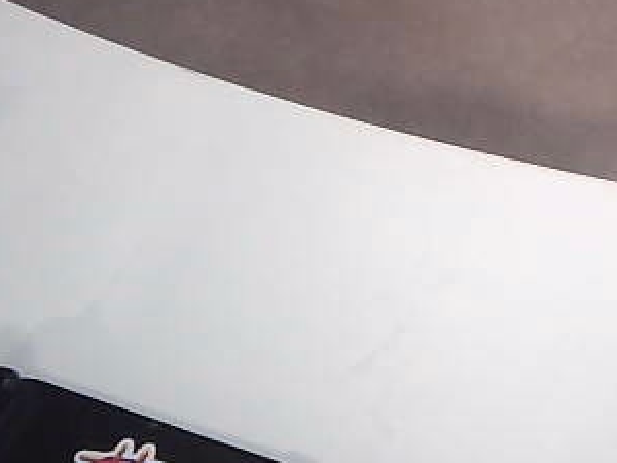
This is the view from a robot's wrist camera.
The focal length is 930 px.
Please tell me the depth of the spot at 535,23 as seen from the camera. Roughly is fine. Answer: Roughly 59 in from the viewpoint.
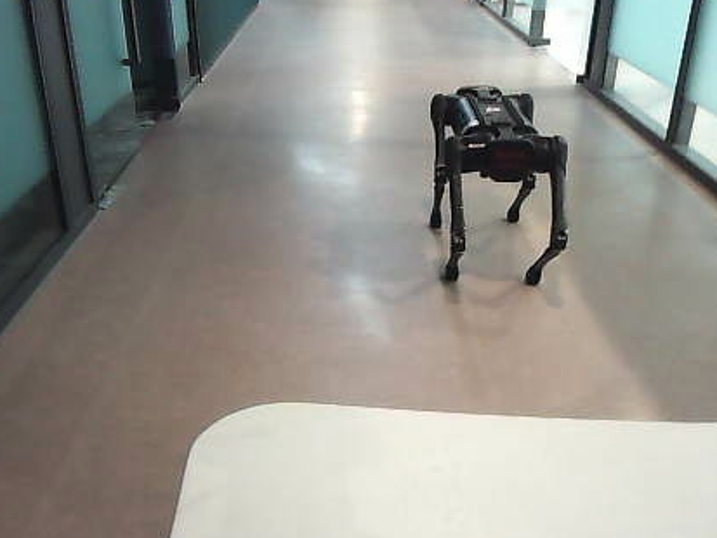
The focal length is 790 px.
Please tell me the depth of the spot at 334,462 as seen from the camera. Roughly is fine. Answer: Roughly 15 in from the viewpoint.
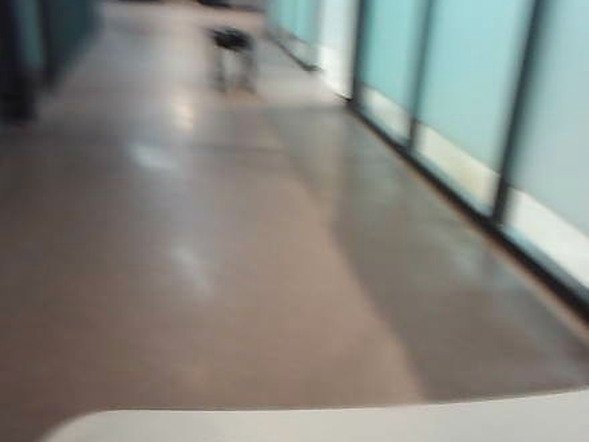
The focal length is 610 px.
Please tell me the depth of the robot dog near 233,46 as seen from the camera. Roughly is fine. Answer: Roughly 223 in from the viewpoint.
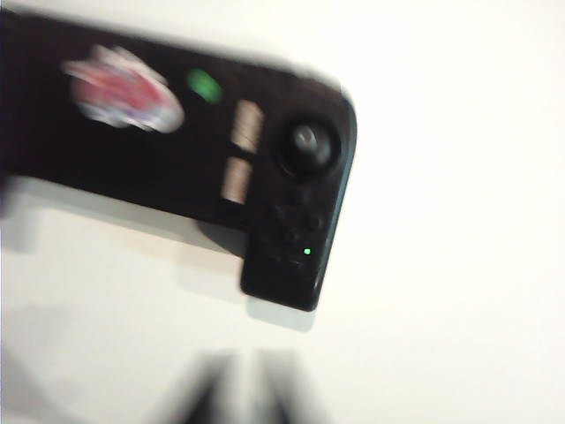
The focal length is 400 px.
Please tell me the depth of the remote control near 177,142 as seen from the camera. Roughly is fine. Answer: Roughly 8 in from the viewpoint.
